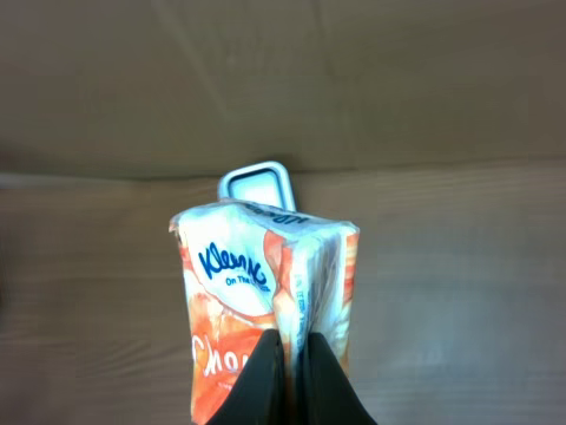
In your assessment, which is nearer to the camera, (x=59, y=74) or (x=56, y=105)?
(x=59, y=74)

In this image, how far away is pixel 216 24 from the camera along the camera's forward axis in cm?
34.7

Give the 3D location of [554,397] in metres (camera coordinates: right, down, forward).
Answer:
(0.272, 0.185, 0.369)

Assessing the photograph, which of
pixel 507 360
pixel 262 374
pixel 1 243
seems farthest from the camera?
pixel 1 243

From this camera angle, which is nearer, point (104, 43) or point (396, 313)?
point (104, 43)

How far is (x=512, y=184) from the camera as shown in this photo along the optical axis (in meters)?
0.468

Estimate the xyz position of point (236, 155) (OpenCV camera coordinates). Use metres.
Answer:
(-0.066, -0.082, 0.551)

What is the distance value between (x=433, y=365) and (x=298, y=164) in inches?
12.11

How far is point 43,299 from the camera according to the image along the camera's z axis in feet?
1.993

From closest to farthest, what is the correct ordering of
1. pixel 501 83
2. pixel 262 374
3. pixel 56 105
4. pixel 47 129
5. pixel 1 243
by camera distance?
pixel 262 374 → pixel 501 83 → pixel 56 105 → pixel 47 129 → pixel 1 243

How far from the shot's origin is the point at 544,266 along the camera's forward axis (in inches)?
16.55

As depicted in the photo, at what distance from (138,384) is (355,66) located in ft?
1.528

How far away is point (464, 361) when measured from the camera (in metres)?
0.405

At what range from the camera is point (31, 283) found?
62.9 cm

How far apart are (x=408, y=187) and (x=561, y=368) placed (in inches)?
10.32

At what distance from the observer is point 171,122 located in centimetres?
50.3

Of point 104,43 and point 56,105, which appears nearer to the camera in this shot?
point 104,43

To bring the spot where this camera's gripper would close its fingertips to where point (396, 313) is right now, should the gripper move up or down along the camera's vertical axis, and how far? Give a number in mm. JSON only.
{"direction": "down", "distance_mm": 85}

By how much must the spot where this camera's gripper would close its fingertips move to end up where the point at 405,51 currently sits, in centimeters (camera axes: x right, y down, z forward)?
(10.7, -18.0, 24.4)

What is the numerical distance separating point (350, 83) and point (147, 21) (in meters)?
0.202

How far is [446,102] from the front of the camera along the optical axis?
1.277ft

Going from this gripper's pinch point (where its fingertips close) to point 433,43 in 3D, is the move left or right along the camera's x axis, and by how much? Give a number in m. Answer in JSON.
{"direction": "right", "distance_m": 0.127}

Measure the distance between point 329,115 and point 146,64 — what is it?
20.6cm

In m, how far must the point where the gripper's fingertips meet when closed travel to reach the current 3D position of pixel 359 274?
0.398

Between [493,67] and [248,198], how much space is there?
29.4 cm

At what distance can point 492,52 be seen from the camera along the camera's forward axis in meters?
0.323

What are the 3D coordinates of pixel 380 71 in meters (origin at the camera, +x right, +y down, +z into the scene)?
(0.095, -0.137, 0.366)
